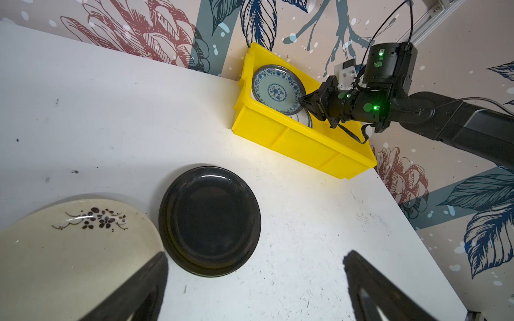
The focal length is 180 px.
Q1. If you covered the left half of this photo with your hand, would most of the cream plate near (70, 250) still be visible?
A1. no

Q2. Which way should a virtual pan shift the view, right or left, so that the cream plate near (70, 250) drifts toward the centre?
A2. left

